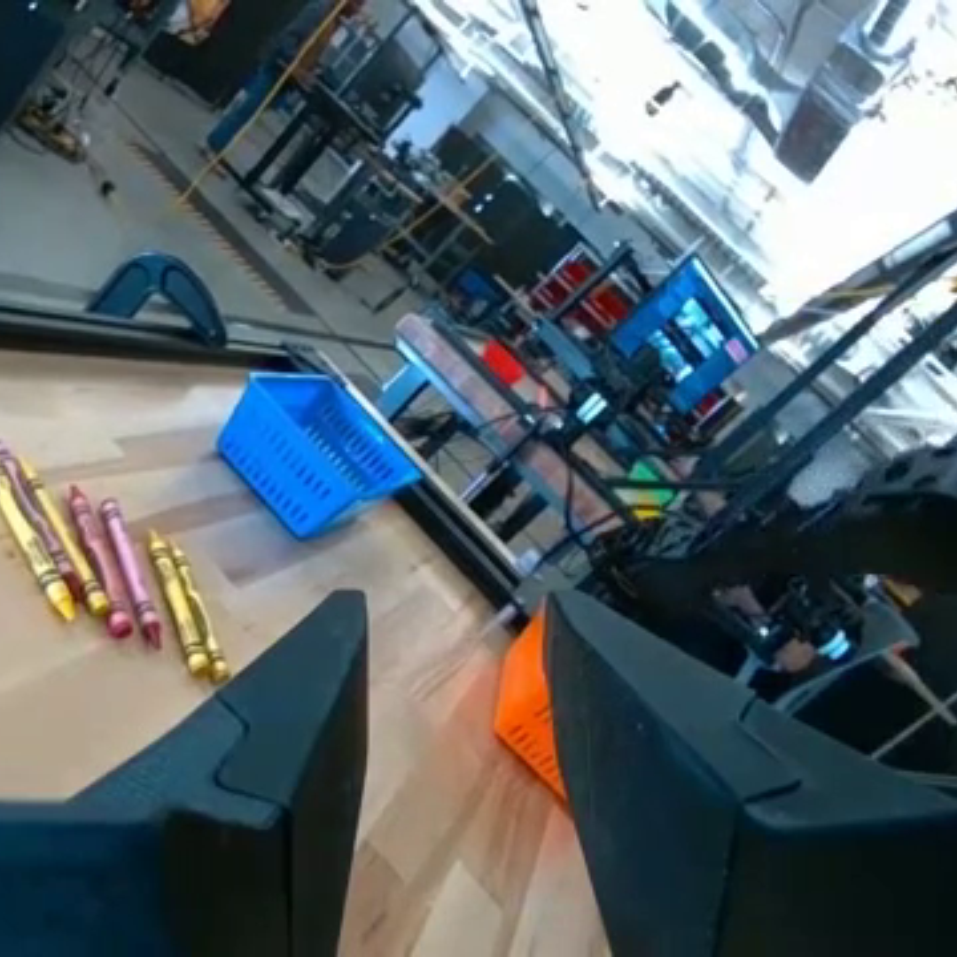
> If the blue basket near (304, 442) slid sideways at a constant speed, which way, right or left, would get it out of the photo sooner?
Left
> Is the gripper's horizontal pixel coordinate larger or smaller than the red crayon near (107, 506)'s, when x is measured from the right edge of the camera image?
Smaller
> If only the right half of the picture were kept, would the red crayon be cropped out?
Yes
